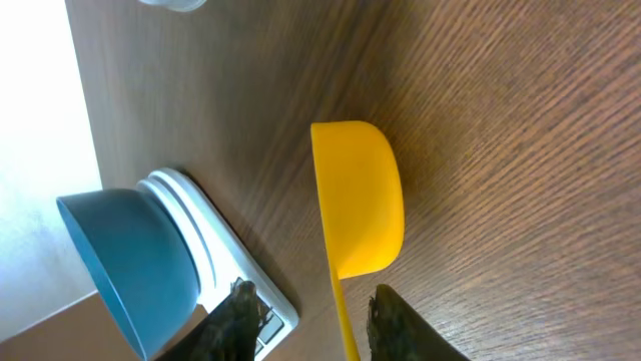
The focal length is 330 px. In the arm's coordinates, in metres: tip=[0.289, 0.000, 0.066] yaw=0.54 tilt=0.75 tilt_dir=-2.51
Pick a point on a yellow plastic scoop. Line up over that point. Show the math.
Yellow plastic scoop: at (355, 163)
Going straight down, the gripper lands at: (397, 231)
Error right in the image ≈ -0.020 m
Error up in the image ≈ 0.023 m
Image right, in the arm's axes = (cos(yaw), sin(yaw)) = (cos(0.54), sin(0.54)) = (0.858, 0.514)
Image up, in the arm's axes = (-sin(yaw), cos(yaw)) = (-0.514, 0.858)
Move = error right × image right + error up × image up = -0.020 × (0.858, 0.514) + 0.023 × (-0.514, 0.858) = (-0.029, 0.009) m
New position = tip + move = (0.289, 0.000) + (-0.029, 0.009) = (0.260, 0.009) m
Distance to move = √((-0.029)² + 0.009²) = 0.030 m
Lined up to begin with (within 0.02 m)? 0.030 ≥ 0.02, so no
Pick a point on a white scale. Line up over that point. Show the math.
White scale: at (223, 261)
Going straight down, the gripper lands at: (397, 231)
Error right in the image ≈ -0.163 m
Error up in the image ≈ -0.122 m
Image right, in the arm's axes = (cos(yaw), sin(yaw)) = (cos(0.54), sin(0.54)) = (0.858, 0.514)
Image up, in the arm's axes = (-sin(yaw), cos(yaw)) = (-0.514, 0.858)
Move = error right × image right + error up × image up = -0.163 × (0.858, 0.514) + (-0.122) × (-0.514, 0.858) = (-0.077, -0.188) m
New position = tip + move = (0.289, 0.000) + (-0.077, -0.188) = (0.212, -0.188) m
Distance to move = √((-0.077)² + (-0.188)²) = 0.203 m
Lined up to begin with (within 0.02 m)? 0.203 ≥ 0.02, so no
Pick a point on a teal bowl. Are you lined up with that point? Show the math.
Teal bowl: at (125, 235)
Going straight down, the gripper lands at: (397, 231)
Error right in the image ≈ -0.202 m
Error up in the image ≈ -0.082 m
Image right, in the arm's axes = (cos(yaw), sin(yaw)) = (cos(0.54), sin(0.54)) = (0.858, 0.514)
Image up, in the arm's axes = (-sin(yaw), cos(yaw)) = (-0.514, 0.858)
Move = error right × image right + error up × image up = -0.202 × (0.858, 0.514) + (-0.082) × (-0.514, 0.858) = (-0.131, -0.174) m
New position = tip + move = (0.289, 0.000) + (-0.131, -0.174) = (0.158, -0.174) m
Distance to move = √((-0.131)² + (-0.174)²) = 0.218 m
Lined up (within 0.02 m)? 0.218 ≥ 0.02, so no
